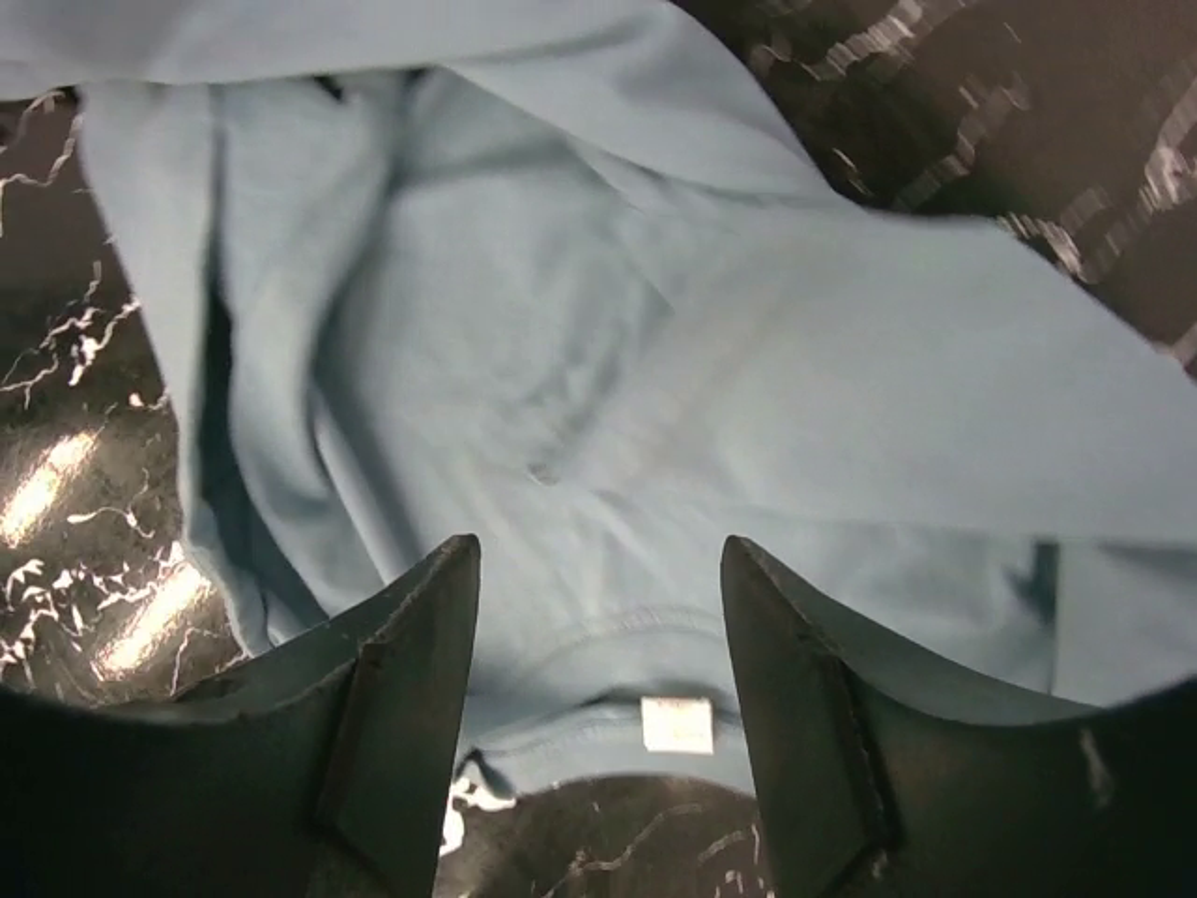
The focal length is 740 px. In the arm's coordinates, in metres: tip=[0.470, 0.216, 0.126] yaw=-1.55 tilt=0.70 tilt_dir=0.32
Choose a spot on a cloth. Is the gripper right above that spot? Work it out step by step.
Cloth: pixel (530, 289)
Going straight down, the gripper lands at: (679, 446)
Error right in the image ~ -0.055 m
Error up in the image ~ 0.055 m
Image right, in the arm's axes = (cos(yaw), sin(yaw)) = (cos(-1.55), sin(-1.55)) = (0.021, -1.000)
Image up, in the arm's axes = (-sin(yaw), cos(yaw)) = (1.000, 0.021)
Move = error right * image right + error up * image up = -0.055 * (0.021, -1.000) + 0.055 * (1.000, 0.021) = (0.054, 0.056) m
Goal = tip + move = (0.470, 0.216) + (0.054, 0.056) = (0.524, 0.272) m
Length of the move = sqrt(0.054**2 + 0.056**2) = 0.078 m
Lined up (within 0.02 m)? 0.078 >= 0.02, so no
